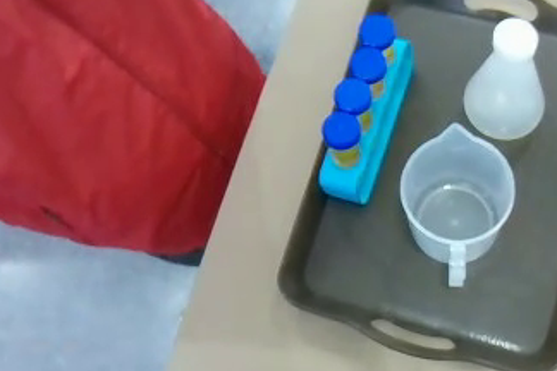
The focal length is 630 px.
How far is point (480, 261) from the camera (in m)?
0.591
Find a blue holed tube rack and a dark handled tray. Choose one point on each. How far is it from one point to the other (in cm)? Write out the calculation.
Blue holed tube rack: pixel (372, 91), depth ≈ 54.5 cm
Dark handled tray: pixel (353, 268), depth ≈ 62.5 cm
Difference across the image ≈ 16.1 cm
Depth difference = 62.5 − 54.5 = 8.0 cm
Straight-line distance = √(difference across the image² + depth difference²) = √(16.1² + 8.0²) = 18.0 cm
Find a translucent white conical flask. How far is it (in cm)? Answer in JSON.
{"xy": [506, 102], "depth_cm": 55.0}
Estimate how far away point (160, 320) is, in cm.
169.0
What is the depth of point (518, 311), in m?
0.570
